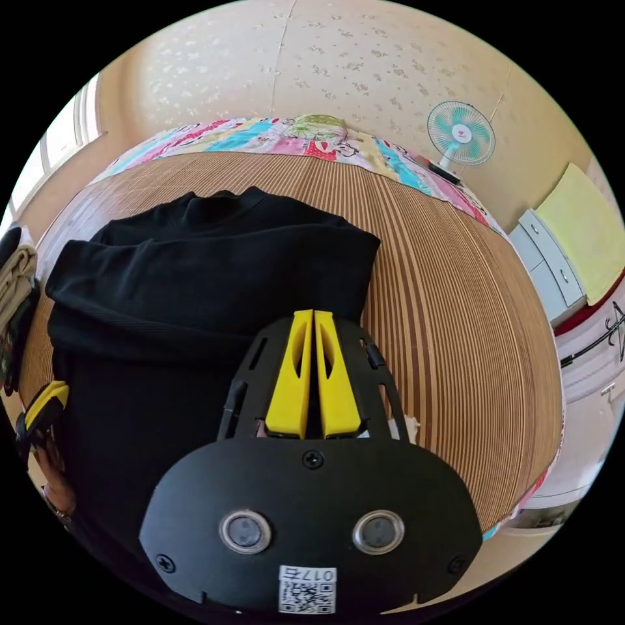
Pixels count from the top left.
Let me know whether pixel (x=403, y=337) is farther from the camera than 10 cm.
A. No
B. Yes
B. Yes
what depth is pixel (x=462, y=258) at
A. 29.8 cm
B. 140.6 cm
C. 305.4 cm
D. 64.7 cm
A. 29.8 cm
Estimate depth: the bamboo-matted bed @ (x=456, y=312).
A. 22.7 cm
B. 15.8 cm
A. 22.7 cm
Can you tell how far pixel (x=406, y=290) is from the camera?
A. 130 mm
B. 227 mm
B. 227 mm
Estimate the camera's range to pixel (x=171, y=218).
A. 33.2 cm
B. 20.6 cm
B. 20.6 cm
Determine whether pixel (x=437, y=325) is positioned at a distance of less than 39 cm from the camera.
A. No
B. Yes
B. Yes
